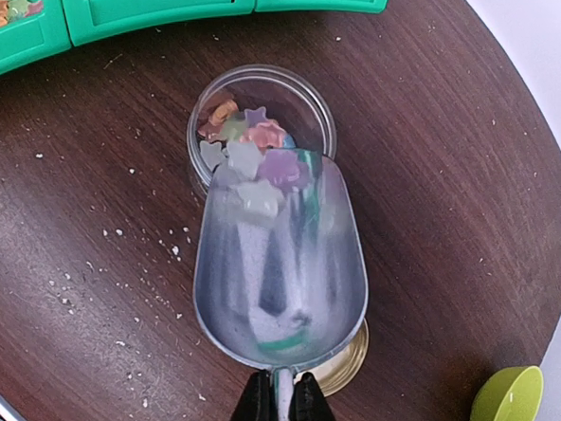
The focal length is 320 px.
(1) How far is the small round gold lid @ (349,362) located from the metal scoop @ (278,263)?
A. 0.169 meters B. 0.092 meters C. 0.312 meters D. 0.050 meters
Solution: A
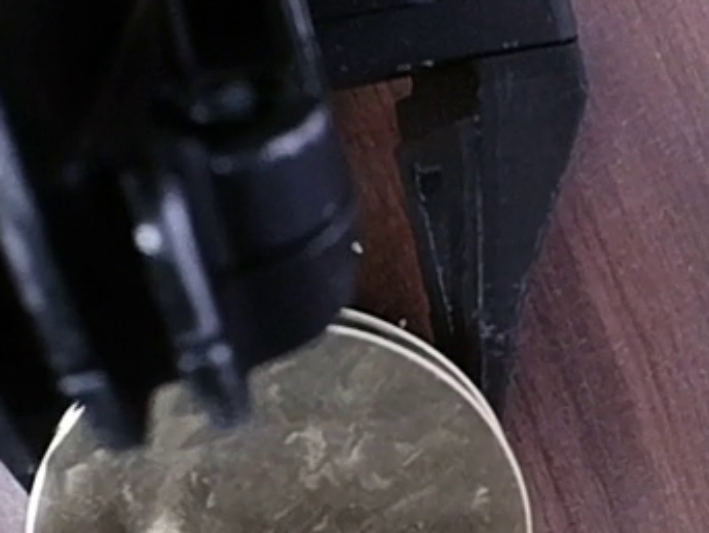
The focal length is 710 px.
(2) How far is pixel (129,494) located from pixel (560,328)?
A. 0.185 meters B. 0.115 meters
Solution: B
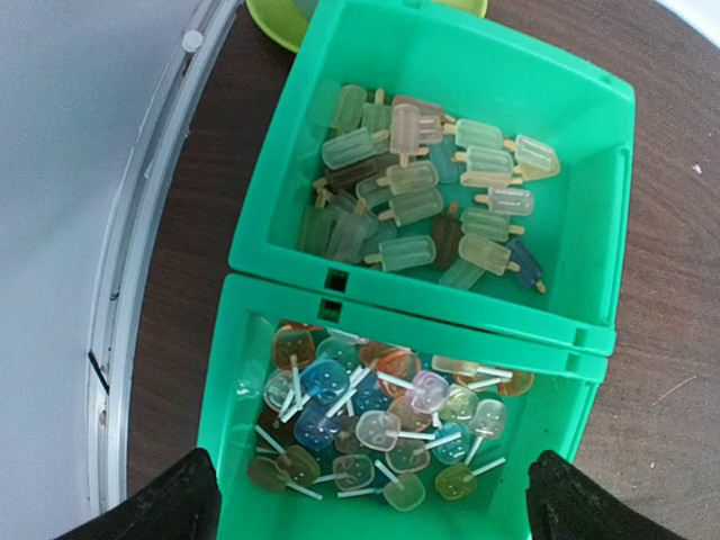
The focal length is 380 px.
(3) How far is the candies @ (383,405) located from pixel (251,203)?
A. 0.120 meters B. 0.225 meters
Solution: A
